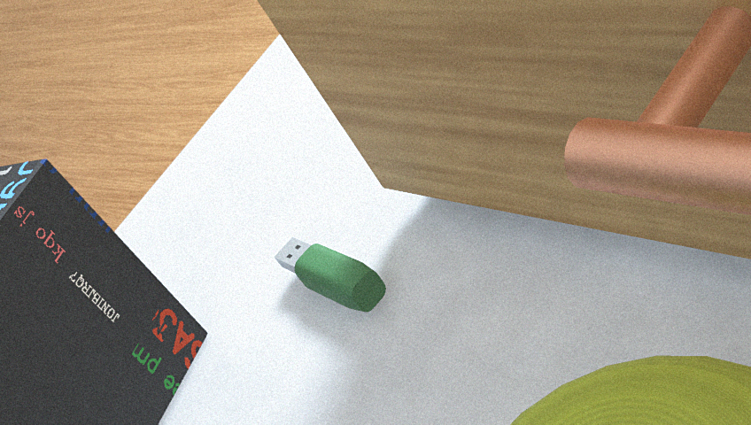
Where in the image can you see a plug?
[333, 274]

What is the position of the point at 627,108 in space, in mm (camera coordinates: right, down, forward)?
(47, -20, 189)

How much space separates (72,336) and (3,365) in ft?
0.067

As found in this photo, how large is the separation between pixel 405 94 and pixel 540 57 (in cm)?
4.8

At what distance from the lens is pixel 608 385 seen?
13.5 centimetres

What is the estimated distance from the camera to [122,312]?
26.5 centimetres

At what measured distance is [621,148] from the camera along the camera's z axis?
14.3 cm

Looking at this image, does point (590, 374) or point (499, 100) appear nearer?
point (590, 374)

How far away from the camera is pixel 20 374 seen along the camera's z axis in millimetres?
238

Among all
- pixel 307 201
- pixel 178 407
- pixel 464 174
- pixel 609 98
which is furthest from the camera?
pixel 307 201

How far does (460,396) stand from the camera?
0.228m

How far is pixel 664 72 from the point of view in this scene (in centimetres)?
17.5

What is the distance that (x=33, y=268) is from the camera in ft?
0.799

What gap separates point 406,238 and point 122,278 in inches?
3.03

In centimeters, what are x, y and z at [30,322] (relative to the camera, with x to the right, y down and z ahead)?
(-8.3, 2.7, 24.2)

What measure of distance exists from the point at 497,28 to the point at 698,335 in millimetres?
76

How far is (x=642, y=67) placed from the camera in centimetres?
17.8

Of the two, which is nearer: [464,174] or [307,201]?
[464,174]
